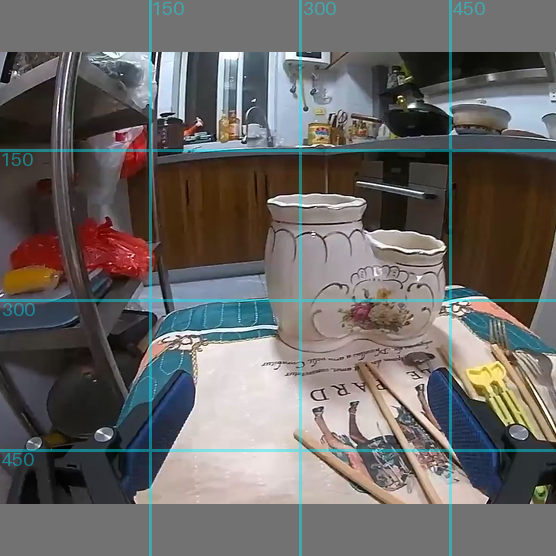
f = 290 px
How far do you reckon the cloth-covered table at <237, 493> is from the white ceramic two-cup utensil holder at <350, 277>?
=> 0.176 metres
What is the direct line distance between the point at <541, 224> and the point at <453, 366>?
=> 0.469 metres
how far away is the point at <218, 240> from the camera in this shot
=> 1.711 metres
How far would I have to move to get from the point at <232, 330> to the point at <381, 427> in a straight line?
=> 0.177 metres
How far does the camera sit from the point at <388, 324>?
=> 0.246 metres
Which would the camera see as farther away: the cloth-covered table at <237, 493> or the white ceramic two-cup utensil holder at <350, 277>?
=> the white ceramic two-cup utensil holder
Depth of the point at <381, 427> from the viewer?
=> 0.167 metres
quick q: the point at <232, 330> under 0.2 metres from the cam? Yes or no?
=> no
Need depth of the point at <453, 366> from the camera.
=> 0.216 metres
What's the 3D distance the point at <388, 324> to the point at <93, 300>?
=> 0.417 metres
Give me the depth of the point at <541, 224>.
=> 0.402 metres
